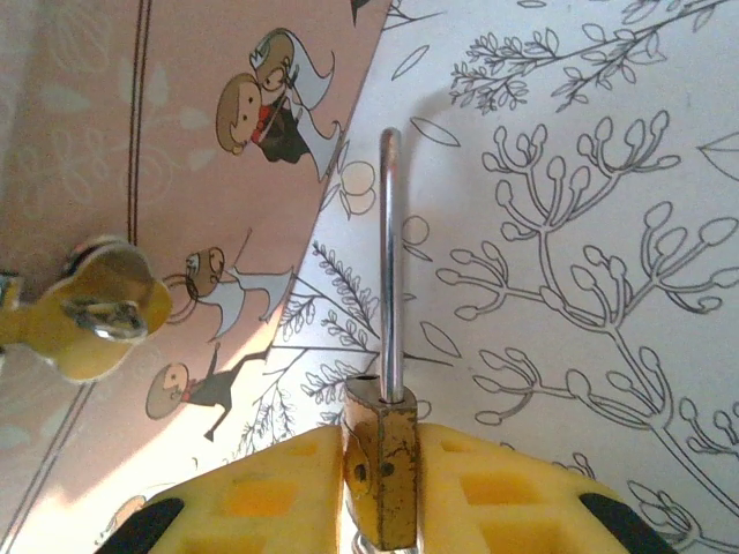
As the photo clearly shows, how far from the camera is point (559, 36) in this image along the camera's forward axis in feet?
0.304

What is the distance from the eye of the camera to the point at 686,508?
8.2 centimetres

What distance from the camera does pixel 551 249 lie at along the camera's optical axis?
9.3 centimetres

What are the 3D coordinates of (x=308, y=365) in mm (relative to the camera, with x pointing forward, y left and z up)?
(118, 17, -23)

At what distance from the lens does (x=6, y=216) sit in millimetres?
54

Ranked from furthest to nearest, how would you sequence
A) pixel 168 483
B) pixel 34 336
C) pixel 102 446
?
1. pixel 168 483
2. pixel 102 446
3. pixel 34 336

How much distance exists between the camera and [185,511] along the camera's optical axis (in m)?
0.061

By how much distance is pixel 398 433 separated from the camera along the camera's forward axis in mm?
86

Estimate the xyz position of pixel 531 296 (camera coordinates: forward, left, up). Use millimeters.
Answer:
(94, -33, -4)

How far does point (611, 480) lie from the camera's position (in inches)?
3.42

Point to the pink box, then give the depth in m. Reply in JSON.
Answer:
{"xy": [173, 127], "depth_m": 0.071}

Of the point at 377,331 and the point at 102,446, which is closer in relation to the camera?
the point at 102,446

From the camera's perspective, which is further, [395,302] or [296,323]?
[296,323]

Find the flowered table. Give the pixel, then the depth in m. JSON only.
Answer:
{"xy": [577, 173], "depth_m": 0.091}

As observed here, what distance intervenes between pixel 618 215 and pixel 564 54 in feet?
0.116

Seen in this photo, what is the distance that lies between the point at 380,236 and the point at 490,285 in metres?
0.027

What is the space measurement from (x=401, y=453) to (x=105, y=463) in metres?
0.056

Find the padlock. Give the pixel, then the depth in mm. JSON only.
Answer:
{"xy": [381, 456], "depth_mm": 84}

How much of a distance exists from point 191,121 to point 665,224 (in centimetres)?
8.7

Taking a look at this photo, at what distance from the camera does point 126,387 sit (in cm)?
8.2
